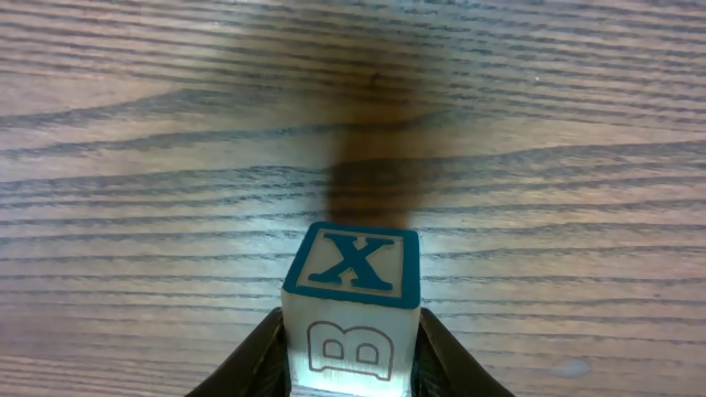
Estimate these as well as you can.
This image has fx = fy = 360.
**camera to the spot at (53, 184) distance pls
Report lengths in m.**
0.119 m

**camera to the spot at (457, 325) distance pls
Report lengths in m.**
0.133 m

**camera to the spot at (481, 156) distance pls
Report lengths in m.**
0.106 m

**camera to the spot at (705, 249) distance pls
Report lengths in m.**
0.114 m

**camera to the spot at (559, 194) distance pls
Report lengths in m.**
0.110 m

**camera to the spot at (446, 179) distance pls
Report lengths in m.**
0.110 m

